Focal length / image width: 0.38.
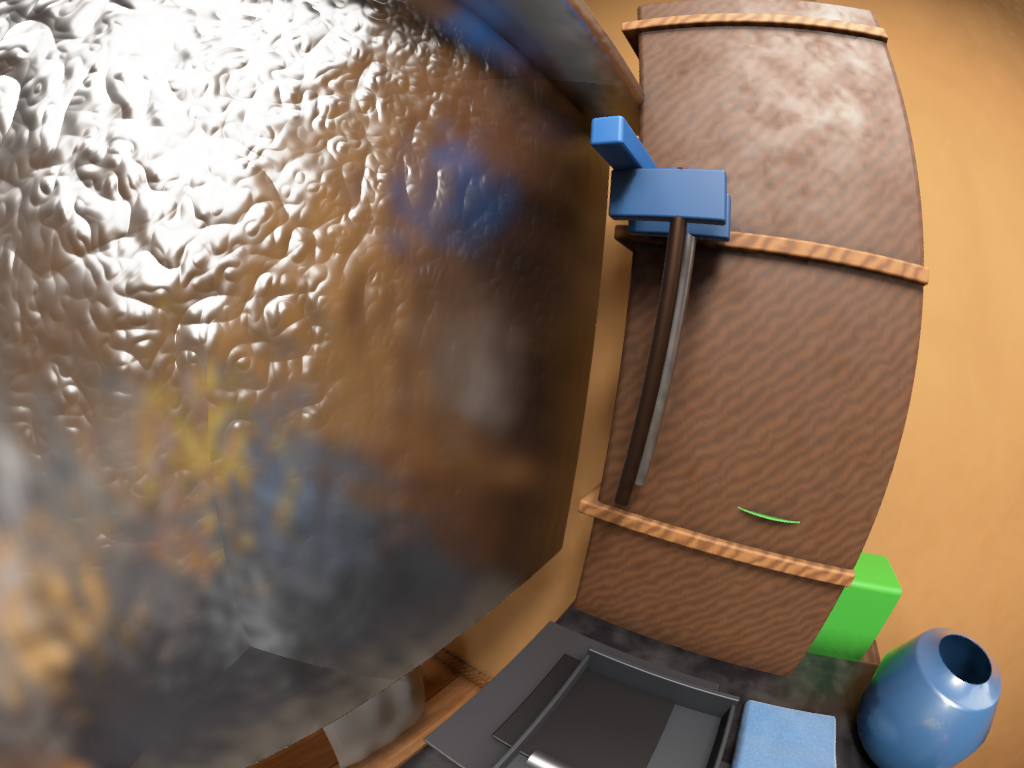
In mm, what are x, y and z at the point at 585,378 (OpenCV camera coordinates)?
(112, -8, 582)

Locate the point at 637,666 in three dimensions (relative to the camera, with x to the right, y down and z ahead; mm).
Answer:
(147, 331, 354)

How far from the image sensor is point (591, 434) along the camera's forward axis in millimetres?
850

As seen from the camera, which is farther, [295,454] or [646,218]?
[646,218]

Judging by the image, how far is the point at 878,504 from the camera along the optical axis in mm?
279

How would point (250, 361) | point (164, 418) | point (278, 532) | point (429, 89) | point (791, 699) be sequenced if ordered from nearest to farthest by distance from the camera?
point (164, 418) < point (250, 361) < point (278, 532) < point (429, 89) < point (791, 699)

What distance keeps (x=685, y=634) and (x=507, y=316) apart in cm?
48.0

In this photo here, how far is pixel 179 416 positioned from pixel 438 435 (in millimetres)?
215

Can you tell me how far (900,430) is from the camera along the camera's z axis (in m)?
0.26

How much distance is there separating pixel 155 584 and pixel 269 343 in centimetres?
16.9

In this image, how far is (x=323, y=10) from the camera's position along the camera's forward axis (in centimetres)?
14.7

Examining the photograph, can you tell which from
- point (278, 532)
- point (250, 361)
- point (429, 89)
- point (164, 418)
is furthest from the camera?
point (429, 89)

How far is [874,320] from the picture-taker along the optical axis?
0.28m

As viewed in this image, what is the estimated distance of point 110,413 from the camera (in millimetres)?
119

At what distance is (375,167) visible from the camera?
0.741 feet

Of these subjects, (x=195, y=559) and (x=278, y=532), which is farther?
(x=278, y=532)

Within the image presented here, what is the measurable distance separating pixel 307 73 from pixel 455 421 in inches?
11.96

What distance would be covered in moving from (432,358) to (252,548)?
0.20 metres

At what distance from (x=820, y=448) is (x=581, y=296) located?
363mm

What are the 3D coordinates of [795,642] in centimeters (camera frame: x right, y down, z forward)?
(36.9, 33.7, 32.9)

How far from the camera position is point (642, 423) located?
0.34 metres

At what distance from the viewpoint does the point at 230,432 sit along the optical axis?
18.2 cm

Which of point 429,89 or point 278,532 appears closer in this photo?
point 278,532
